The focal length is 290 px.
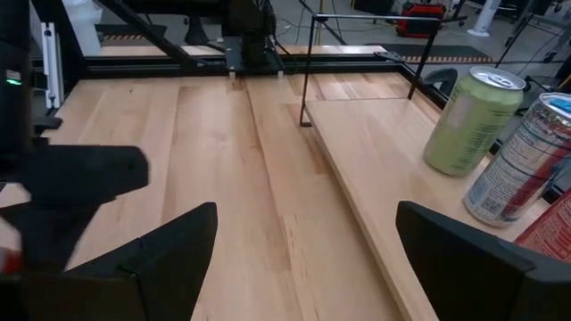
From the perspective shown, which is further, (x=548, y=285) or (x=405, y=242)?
(x=405, y=242)

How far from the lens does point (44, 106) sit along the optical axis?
19.78 inches

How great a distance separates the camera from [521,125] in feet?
0.885

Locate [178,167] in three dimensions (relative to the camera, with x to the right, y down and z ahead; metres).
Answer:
(-0.150, 0.007, 0.410)

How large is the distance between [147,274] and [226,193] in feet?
1.051

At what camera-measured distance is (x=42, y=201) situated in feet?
0.476

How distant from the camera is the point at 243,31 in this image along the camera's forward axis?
604 millimetres

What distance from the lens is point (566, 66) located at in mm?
2488

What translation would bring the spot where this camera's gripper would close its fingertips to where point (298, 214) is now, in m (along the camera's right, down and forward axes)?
(0.008, 0.047, 0.253)

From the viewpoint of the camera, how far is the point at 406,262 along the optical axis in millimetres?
271

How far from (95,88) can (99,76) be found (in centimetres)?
4.6

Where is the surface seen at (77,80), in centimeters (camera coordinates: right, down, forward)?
(-41.4, -16.4, 57.2)

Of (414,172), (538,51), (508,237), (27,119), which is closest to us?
(27,119)

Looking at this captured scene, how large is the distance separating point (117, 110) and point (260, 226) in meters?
0.355

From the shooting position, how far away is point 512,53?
3276mm

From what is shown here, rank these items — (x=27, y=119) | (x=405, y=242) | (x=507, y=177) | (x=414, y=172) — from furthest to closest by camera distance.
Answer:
(x=414, y=172) > (x=507, y=177) > (x=27, y=119) > (x=405, y=242)

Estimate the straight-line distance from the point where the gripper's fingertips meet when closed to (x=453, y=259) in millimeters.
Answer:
48

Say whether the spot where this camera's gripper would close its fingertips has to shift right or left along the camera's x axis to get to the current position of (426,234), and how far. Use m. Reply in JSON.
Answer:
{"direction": "right", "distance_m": 0.033}

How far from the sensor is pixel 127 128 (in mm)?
470

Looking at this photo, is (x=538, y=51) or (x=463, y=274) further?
(x=538, y=51)

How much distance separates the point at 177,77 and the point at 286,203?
0.415 metres

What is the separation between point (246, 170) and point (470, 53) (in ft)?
12.700

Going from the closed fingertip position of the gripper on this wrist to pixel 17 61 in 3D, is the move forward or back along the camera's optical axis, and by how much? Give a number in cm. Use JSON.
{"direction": "forward", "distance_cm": 5.6}

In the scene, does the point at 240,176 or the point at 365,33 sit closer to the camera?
the point at 240,176

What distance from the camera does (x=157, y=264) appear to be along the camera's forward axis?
0.066 m

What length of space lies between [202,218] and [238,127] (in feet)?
1.359

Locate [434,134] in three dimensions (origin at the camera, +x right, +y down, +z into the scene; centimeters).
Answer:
(19.4, -3.7, 37.1)
